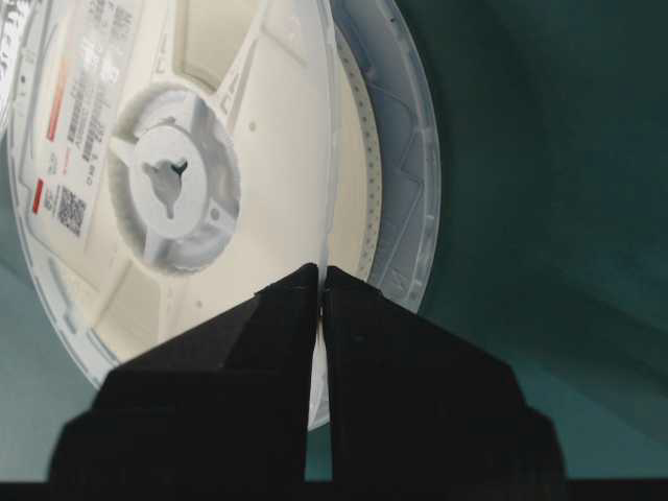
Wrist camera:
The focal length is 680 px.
### Tell me the distance from the viewpoint to the point at <270, 108>. Use a full sentence.
From the lens, the point at <270, 108> is about 180 mm away.

### Depth reading at the point at <177, 137>? Use a full sentence.
The point at <177, 137> has a depth from the camera of 208 mm.

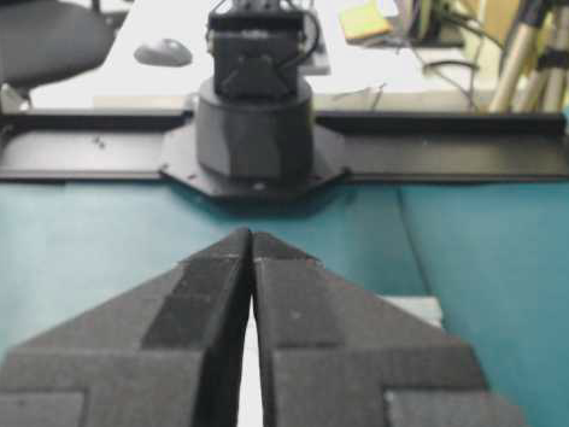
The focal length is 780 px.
### Tell me the distance from the viewpoint to the point at <318, 335>. Use a full sentence.
From the lens, the point at <318, 335> is about 92 mm away.

### Depth reading at the point at <335, 314>? Use a full sentence.
The point at <335, 314> has a depth from the camera of 100 mm.

